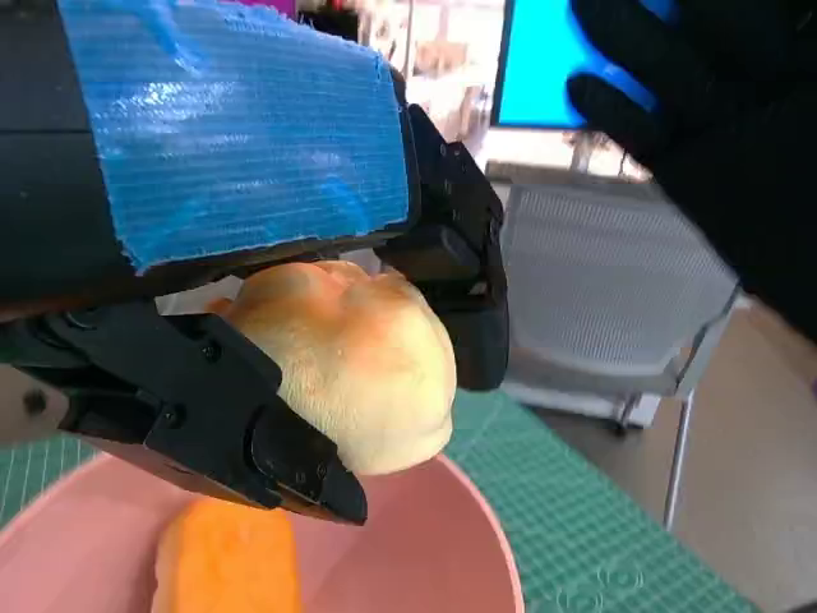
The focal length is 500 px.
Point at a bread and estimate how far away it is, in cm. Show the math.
Location: (225, 558)
Edges: (157, 555), (295, 555)
Apparent size = 295 - 157 = 138 px
Actual size ≈ 5.9 cm
Distance from the camera = focal length · actual size / apparent size = 500 · 5.9 / 138 = 21.4 cm
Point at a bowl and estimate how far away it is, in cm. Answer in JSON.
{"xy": [429, 552], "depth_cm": 24.1}
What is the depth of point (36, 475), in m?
0.328
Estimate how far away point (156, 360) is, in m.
0.078
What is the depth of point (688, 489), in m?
1.334
